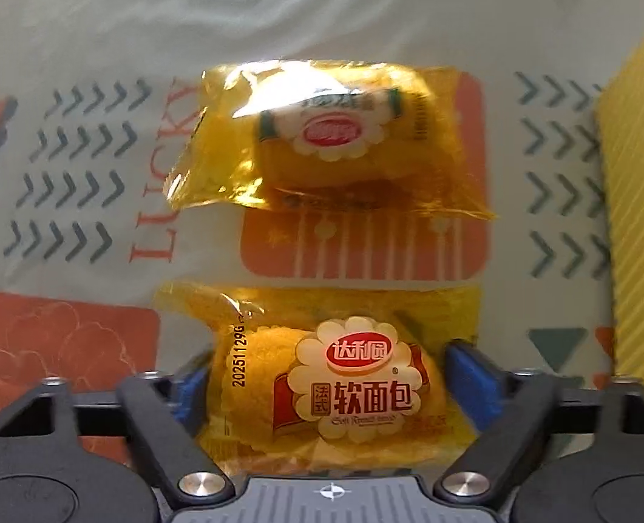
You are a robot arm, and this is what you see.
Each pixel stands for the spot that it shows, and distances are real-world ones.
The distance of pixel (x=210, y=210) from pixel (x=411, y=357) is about 0.103 meters.
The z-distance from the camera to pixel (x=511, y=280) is 0.168 meters.
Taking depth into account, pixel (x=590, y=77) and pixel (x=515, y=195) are 0.088 meters apart.
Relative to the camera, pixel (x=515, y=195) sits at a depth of 0.176 meters.
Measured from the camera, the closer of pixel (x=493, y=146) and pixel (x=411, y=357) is pixel (x=411, y=357).
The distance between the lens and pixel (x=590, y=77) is 0.189 meters.
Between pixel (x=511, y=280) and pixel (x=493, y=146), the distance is 0.059 meters.
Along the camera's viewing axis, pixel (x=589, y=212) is 0.173 meters out.
